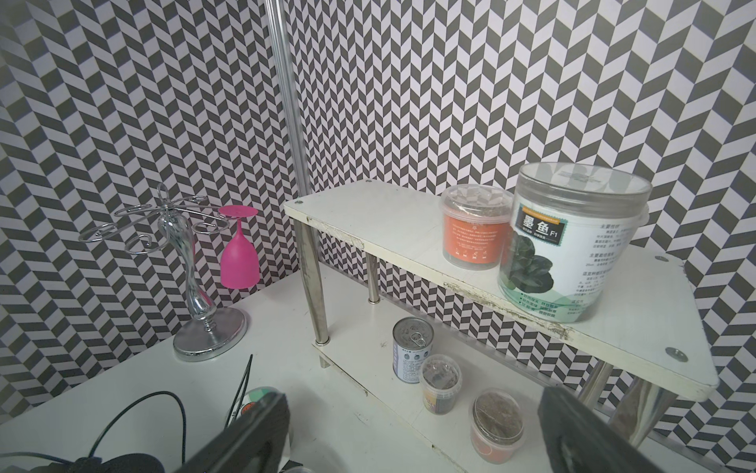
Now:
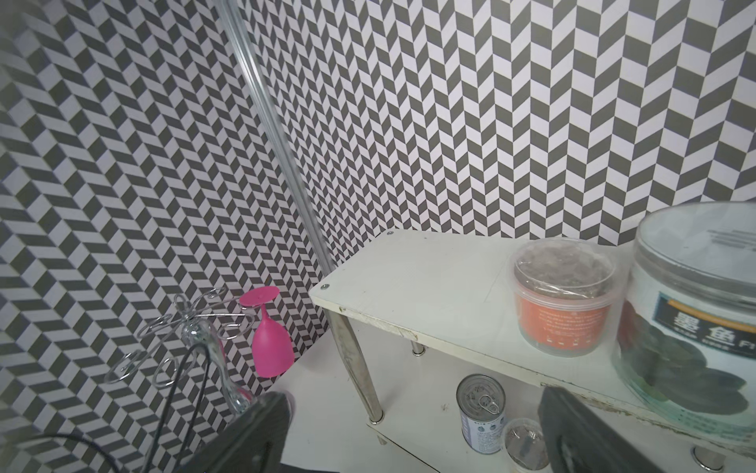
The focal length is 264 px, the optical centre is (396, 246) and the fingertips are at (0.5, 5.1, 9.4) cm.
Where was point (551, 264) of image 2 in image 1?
[468, 195]
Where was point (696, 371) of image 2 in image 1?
[530, 259]
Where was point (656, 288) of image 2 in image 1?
[520, 202]
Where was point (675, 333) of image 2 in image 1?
[523, 231]
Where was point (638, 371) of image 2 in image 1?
[505, 271]
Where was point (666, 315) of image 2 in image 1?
[520, 219]
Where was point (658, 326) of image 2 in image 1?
[516, 229]
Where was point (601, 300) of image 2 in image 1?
[494, 218]
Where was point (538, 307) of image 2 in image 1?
[452, 220]
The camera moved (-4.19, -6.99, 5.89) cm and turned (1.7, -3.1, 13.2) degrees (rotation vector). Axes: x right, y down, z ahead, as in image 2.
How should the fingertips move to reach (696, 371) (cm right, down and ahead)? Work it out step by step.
Match in image 1: (530, 259)
Lens distortion: small
Without the rotation = (530, 259) rotated by (-1.7, 3.1, -13.2) degrees = (549, 234)
Shift in x = 549 - 696 = -147 px
Pixels from centre = 549 - 396 = 153 px
Depth = (focal length × move right - pixels from centre × move ahead) / shift = (264 × (-4.19) - 153 × 5.89) / (-147) = (-1106.16 - 901.17) / (-147) = -2007.33 / (-147) = 13.7 cm
Right of the camera ≈ 15.7 cm
Down from the camera ≈ 6.0 cm
Offset = (right, down, depth) - fingertips = (15.7, 6.0, 13.7) - (0.5, 5.1, 9.4) = (15.2, 0.9, 4.3) cm
Between the fingers? no
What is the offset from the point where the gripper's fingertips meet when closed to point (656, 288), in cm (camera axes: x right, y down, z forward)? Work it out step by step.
Match in image 1: (520, 202)
Lens distortion: small
Without the rotation = (520, 202) rotated by (-1.7, 3.1, -13.2) degrees = (524, 180)
Shift in x = 524 - 656 = -132 px
Pixels from centre = 524 - 396 = 128 px
Depth = (focal length × move right - pixels from centre × move ahead) / shift = (264 × (-4.19) - 128 × 5.89) / (-132) = (-1106.16 - 753.92) / (-132) = -1860.08 / (-132) = 14.1 cm
Right of the camera = (x - centre x) × depth / focal length = (656 - 396) × 14.1 / 264 = 13.9 cm
Down from the camera = (y - centre y) × depth / focal length = (288 - 246) × 14.1 / 264 = 2.2 cm
Offset = (right, down, depth) - fingertips = (13.9, 2.2, 14.1) - (0.5, 5.1, 9.4) = (13.4, -2.9, 4.7) cm
Between the fingers? no
